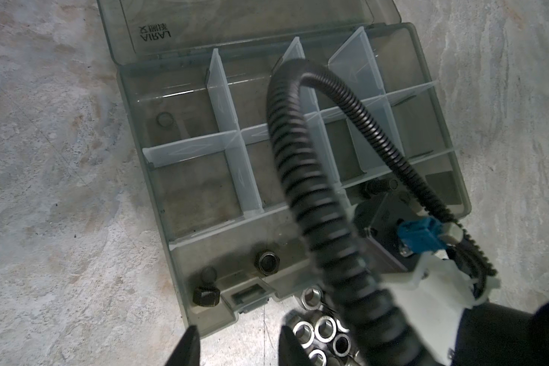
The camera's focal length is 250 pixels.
(1) I want to know the distance between the gripper fingertips and the black screw. Give it in metres. No need to be exact.
Solution: 0.12 m
(2) What is the depth gap between the gripper fingertips and the black nut, along the approach direction only? Give it in metres. No need to be exact.
Solution: 0.12 m
(3) What's the lateral misalignment of the black nut relative to the jaws? Give it in metres. No need to be exact.
Solution: right by 0.03 m
